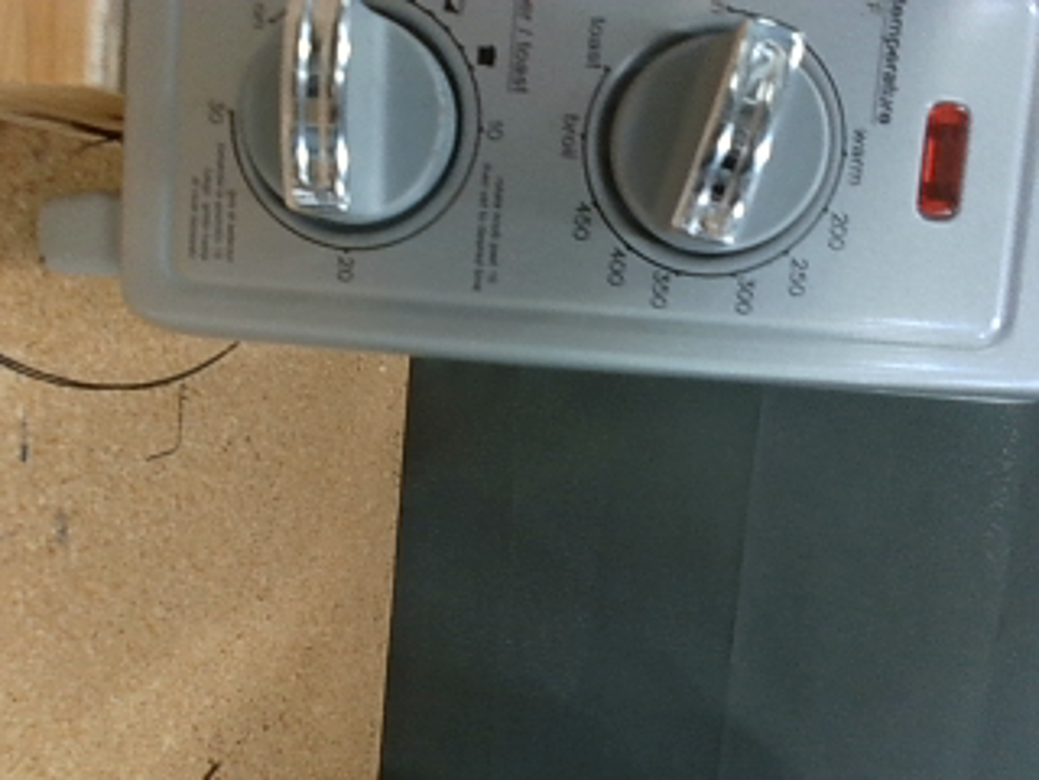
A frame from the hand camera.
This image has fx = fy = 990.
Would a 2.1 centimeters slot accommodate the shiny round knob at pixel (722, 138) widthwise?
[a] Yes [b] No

b

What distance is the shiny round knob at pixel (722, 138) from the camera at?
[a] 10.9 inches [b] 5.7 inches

b

